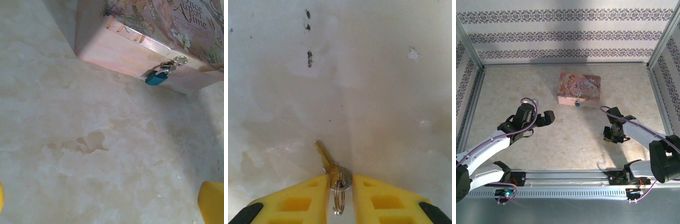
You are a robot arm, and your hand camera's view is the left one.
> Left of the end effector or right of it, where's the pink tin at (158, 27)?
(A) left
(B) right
B
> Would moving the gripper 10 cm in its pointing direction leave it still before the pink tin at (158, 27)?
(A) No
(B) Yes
B
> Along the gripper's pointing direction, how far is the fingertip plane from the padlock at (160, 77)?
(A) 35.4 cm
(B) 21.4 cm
B
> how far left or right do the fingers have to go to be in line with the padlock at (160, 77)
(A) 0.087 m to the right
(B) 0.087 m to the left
A
